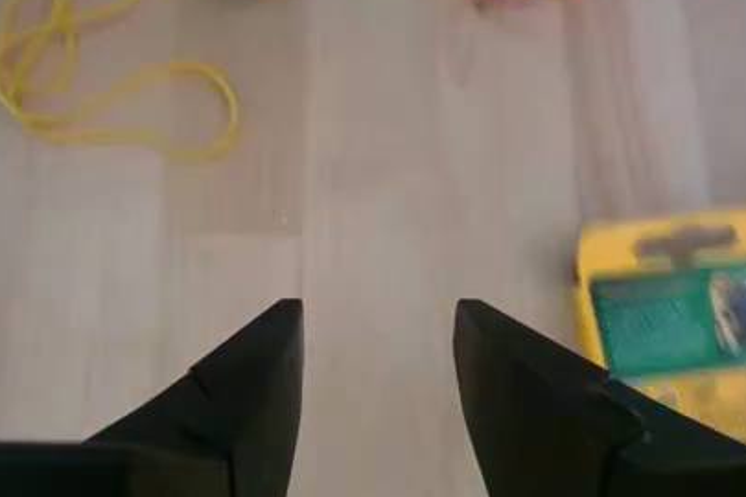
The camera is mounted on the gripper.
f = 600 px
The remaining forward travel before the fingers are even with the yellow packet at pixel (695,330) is 2.6 inches.
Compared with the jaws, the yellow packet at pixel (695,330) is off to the right.
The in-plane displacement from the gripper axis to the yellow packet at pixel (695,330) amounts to 4.1 inches to the right and 1.5 inches down.
